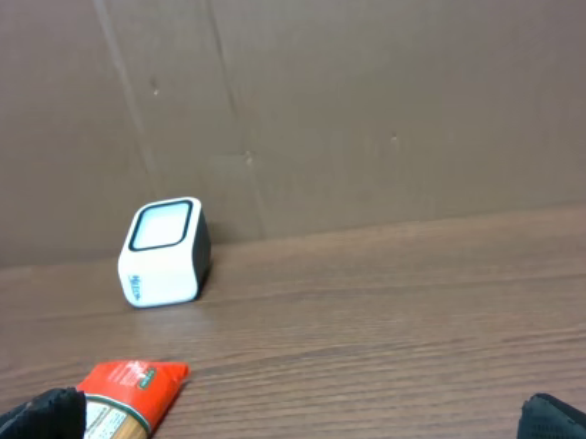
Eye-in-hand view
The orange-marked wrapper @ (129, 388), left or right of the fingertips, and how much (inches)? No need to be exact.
Left 5 inches

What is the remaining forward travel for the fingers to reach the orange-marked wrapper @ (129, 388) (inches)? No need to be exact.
8 inches

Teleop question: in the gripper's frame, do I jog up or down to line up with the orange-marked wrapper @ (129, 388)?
Down

